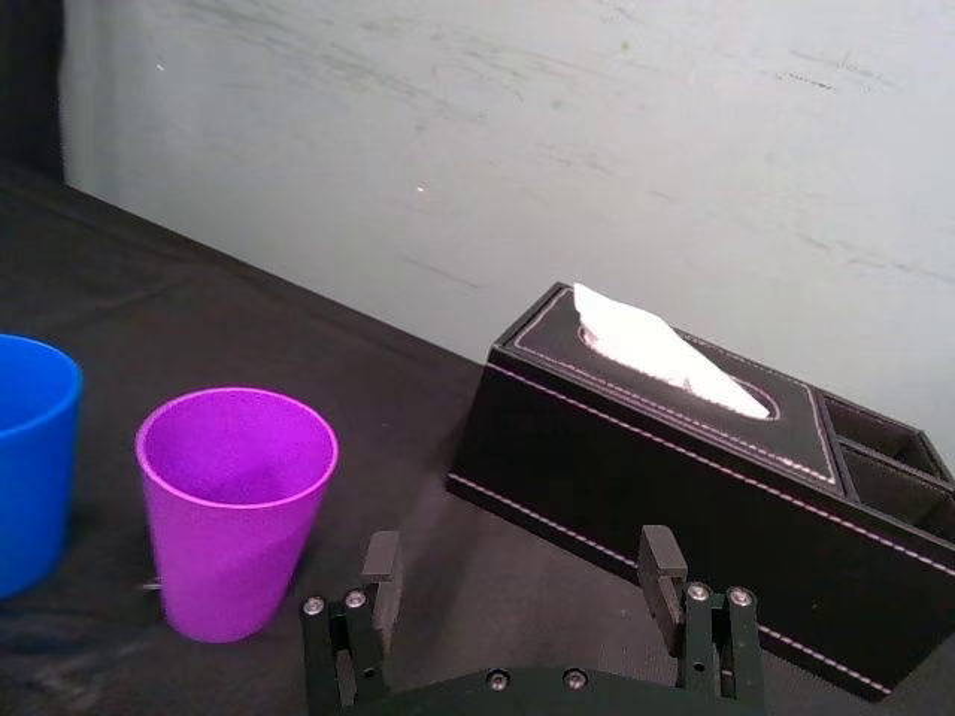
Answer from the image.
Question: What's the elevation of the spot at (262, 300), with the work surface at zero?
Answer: 0.0 cm

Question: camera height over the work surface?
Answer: 22.2 cm

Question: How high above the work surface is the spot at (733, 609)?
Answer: 13.0 cm

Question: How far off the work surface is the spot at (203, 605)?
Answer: 2.6 cm

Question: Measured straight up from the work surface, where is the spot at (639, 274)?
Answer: 4.6 cm

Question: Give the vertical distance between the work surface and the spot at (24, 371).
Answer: 6.8 cm

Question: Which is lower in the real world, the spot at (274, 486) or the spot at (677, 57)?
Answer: the spot at (274, 486)

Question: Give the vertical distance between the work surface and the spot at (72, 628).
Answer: 0.0 cm

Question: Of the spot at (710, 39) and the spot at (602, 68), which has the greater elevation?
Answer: the spot at (710, 39)

